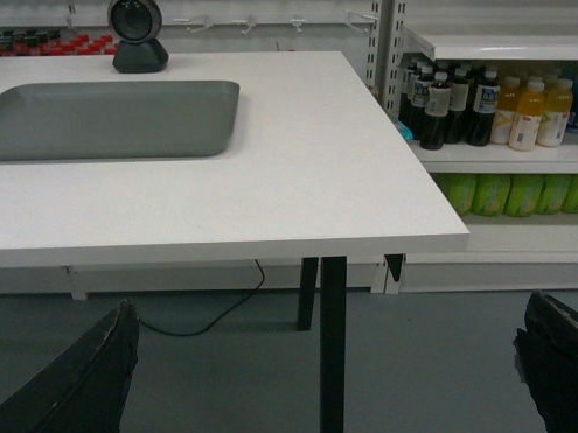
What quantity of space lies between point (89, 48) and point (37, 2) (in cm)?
32.6

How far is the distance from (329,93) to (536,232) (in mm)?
980

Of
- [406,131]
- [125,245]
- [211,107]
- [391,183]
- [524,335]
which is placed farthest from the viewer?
[406,131]

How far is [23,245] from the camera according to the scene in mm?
385

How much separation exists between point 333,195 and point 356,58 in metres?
1.087

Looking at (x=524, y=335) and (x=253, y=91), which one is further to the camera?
(x=253, y=91)

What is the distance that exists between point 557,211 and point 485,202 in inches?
10.03

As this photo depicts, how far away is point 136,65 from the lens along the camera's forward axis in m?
0.834

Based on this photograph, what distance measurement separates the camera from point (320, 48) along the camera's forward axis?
1.408 metres

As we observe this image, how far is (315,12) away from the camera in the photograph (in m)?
1.348

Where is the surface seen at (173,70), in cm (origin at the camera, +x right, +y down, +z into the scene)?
(-21.4, -27.0, 85.4)

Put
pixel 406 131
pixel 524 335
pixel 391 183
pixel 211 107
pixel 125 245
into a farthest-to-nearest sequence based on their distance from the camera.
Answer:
pixel 406 131
pixel 211 107
pixel 391 183
pixel 125 245
pixel 524 335

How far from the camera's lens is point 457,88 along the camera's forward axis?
125.8 cm

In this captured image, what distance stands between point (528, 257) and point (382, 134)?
3.076 feet

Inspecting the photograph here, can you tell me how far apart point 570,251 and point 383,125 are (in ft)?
3.249

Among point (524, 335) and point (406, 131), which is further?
point (406, 131)

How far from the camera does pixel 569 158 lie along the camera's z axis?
1.255 metres

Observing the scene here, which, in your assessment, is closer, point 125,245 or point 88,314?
point 125,245

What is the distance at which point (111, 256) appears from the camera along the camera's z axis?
391 mm

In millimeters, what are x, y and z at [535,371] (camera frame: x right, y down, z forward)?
(49, 31, 94)

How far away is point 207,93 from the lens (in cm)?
71.5

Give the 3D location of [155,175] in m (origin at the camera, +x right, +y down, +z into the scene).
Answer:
(-0.142, -0.044, 0.496)

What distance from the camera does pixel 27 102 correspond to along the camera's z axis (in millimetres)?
693
